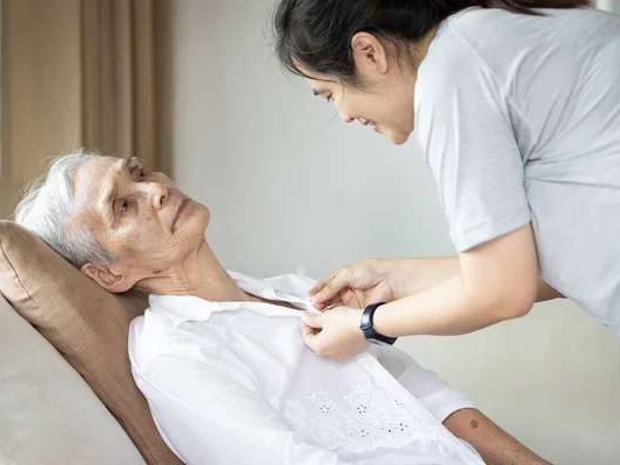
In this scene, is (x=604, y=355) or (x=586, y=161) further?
(x=604, y=355)

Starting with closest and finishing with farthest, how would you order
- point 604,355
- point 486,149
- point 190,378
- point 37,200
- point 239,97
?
point 486,149 < point 190,378 < point 37,200 < point 604,355 < point 239,97

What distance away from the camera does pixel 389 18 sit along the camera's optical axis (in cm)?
123

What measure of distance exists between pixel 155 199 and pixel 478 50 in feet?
2.89

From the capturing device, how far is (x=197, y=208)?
1859mm

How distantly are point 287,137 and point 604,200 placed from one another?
7.24 ft

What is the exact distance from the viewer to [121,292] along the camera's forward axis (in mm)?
1882

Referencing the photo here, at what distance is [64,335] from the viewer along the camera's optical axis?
1.64 m

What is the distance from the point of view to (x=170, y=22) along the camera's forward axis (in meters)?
3.36

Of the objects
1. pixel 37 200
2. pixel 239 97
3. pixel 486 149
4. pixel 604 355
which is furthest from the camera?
pixel 239 97

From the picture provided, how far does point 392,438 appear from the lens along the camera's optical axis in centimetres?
166

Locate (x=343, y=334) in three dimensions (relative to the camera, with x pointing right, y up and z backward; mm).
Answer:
(60, -182, -1555)

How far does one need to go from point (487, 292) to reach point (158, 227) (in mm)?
831

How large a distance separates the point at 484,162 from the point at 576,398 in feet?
4.00

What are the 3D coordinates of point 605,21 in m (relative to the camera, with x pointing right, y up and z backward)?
(0.41, 0.29, -1.20)

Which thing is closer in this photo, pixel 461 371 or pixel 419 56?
pixel 419 56

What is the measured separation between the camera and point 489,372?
90.8 inches

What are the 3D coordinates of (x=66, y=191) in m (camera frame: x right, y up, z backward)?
(-0.51, 0.09, -1.81)

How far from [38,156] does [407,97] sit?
1715 mm

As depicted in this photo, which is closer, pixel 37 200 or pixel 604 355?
pixel 37 200

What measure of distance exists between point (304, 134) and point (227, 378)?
1.82 meters

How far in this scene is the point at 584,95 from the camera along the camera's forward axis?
1.17m

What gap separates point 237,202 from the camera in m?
3.38
